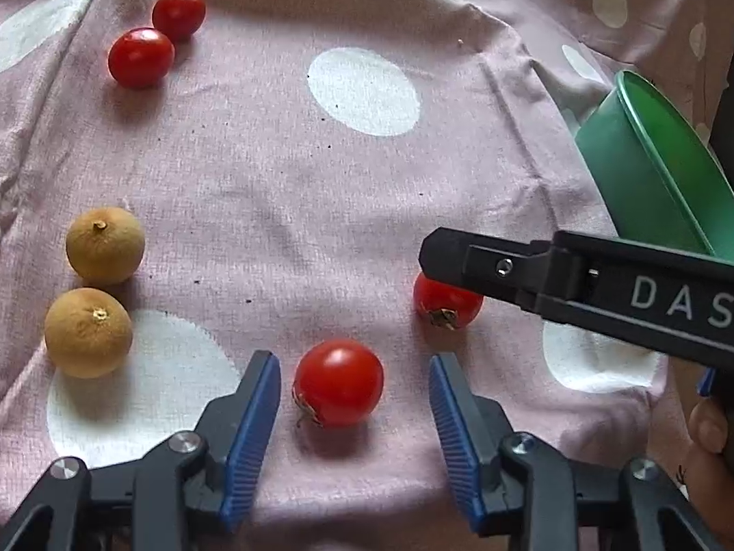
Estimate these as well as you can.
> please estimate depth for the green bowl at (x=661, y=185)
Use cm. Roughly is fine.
17 cm
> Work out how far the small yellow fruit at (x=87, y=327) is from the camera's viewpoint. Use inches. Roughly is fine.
4 in
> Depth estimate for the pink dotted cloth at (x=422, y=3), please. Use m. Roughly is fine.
0.24 m
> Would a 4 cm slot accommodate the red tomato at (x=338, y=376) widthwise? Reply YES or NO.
YES
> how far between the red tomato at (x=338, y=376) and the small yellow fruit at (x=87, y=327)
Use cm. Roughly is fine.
7 cm
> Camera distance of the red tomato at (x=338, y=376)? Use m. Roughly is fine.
0.12 m
